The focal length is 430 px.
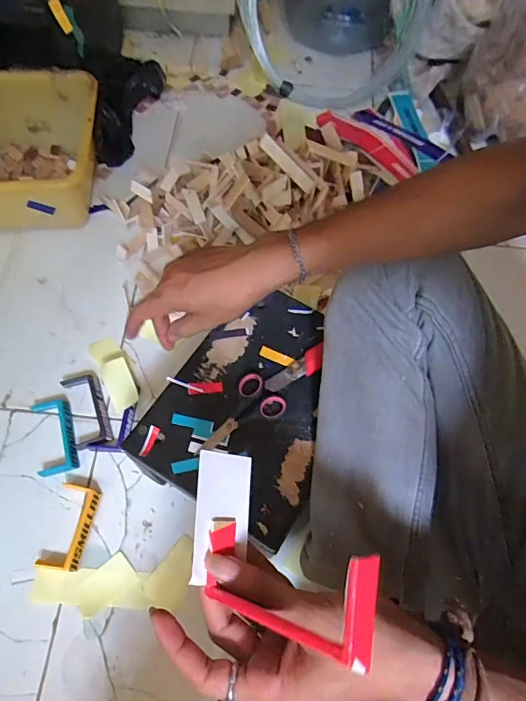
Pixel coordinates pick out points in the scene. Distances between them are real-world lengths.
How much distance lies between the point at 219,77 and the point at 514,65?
549 millimetres

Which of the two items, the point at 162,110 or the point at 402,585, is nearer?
the point at 402,585

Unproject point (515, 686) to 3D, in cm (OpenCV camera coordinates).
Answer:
(15.0, 20.2, 23.0)

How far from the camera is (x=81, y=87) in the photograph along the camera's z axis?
0.78 m

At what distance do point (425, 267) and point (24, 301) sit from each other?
608 mm

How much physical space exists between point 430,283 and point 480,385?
11.6 cm

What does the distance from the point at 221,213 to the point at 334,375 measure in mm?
313

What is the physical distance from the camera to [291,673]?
21.3 cm

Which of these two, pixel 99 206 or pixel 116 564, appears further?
pixel 99 206

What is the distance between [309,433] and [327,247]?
0.663ft

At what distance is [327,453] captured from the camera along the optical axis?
0.44m

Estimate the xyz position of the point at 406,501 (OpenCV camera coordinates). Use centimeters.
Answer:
(14.1, 15.5, 40.8)

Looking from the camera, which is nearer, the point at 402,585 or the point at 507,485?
the point at 402,585

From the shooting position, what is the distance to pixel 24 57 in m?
0.82

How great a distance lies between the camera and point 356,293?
17.15 inches

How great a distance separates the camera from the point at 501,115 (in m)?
0.88

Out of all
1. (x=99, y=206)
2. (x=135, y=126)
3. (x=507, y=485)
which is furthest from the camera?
(x=135, y=126)

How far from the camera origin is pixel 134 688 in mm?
442

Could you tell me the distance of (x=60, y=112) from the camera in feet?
2.68

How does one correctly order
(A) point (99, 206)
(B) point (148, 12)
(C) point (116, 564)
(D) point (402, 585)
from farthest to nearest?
(B) point (148, 12)
(A) point (99, 206)
(C) point (116, 564)
(D) point (402, 585)

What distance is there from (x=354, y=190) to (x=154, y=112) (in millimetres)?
446

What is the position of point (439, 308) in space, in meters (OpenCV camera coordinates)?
(0.166, -0.031, 0.423)

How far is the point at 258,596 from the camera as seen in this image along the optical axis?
232 mm
